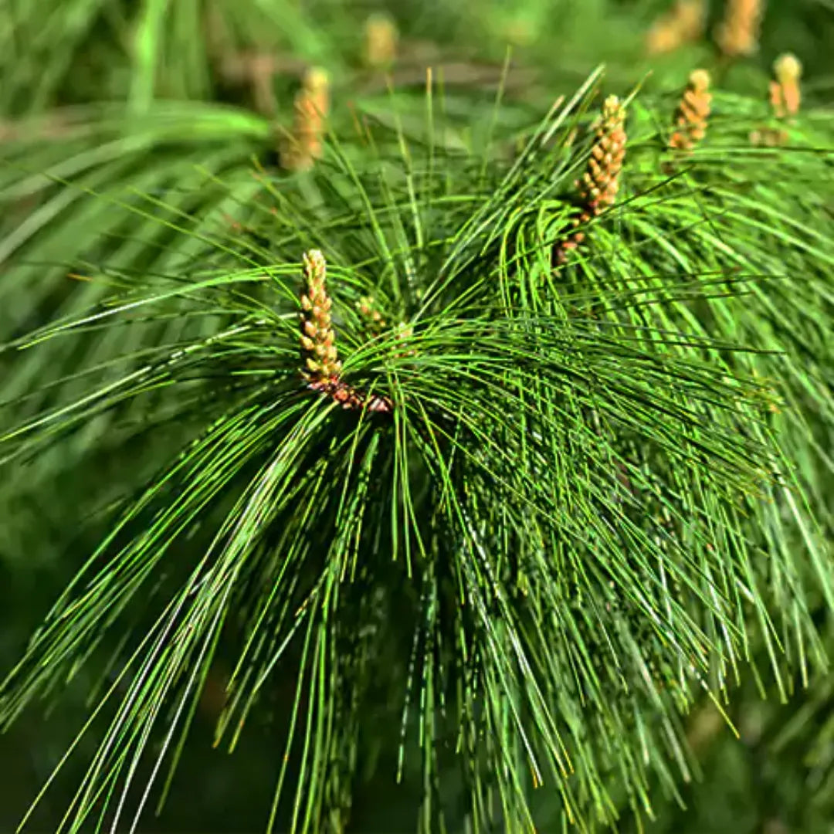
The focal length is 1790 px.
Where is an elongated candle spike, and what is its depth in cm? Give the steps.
Location: (308, 122)
Opposite edges: (297, 170), (320, 69)
Span in pixels = √((320 - 297)² + (170 - 69)²) = 104 px
Actual span ≈ 4.7 cm
Depth = focal length · actual span / span in pixels = 1790 · 4.7 / 104 = 80.9 cm
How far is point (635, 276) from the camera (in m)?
0.65
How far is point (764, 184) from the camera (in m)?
0.72
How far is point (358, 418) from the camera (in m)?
0.62
